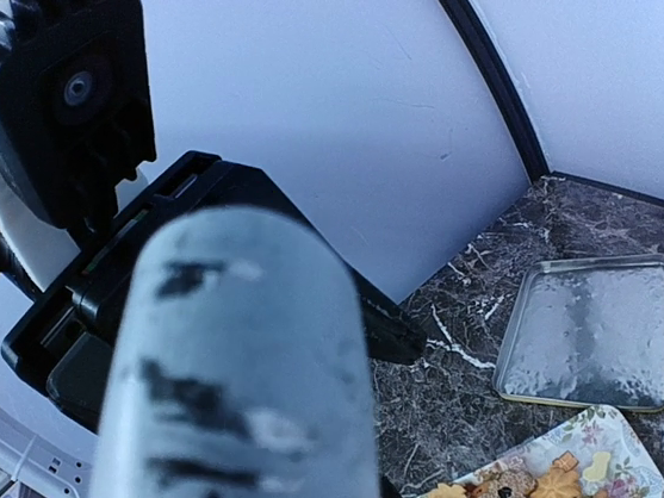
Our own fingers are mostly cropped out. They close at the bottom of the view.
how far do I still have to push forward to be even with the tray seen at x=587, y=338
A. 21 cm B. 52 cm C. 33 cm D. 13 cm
A. 21 cm
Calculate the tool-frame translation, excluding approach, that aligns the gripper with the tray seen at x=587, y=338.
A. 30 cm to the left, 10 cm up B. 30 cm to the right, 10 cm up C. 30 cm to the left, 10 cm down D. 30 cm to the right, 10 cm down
D. 30 cm to the right, 10 cm down
